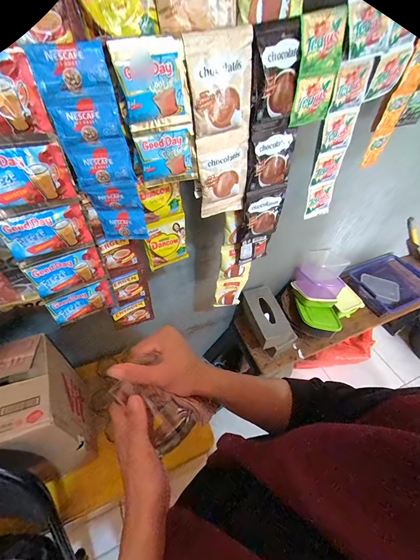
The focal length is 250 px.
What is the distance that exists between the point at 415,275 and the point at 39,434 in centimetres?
159.7

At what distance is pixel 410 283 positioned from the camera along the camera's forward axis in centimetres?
125.3

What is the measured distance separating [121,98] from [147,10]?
0.091 m

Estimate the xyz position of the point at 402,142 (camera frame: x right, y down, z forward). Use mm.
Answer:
(626, -446, 818)

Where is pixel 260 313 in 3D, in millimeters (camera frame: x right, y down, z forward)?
(196, 128, 974)

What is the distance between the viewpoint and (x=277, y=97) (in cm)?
38.5

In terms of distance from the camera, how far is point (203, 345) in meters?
1.212

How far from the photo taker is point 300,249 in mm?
1141

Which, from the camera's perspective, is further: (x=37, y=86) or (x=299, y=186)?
(x=299, y=186)

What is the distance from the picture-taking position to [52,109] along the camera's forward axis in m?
0.294

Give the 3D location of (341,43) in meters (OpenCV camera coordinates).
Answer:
(0.192, -0.345, 0.367)

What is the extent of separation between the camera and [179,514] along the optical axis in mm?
313

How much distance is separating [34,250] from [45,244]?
0.059 feet

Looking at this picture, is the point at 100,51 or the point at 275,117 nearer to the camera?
the point at 100,51

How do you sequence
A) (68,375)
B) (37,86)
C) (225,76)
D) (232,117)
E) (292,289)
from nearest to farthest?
(37,86), (225,76), (232,117), (68,375), (292,289)

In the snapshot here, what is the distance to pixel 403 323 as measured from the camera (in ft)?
5.368

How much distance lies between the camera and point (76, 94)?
29.1 centimetres

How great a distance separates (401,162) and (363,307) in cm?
61.6

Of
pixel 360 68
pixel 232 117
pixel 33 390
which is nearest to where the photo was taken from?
pixel 232 117

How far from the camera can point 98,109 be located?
30.6 centimetres

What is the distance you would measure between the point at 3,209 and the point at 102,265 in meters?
0.179

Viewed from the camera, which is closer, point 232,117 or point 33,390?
point 232,117

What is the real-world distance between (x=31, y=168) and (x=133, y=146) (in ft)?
0.442
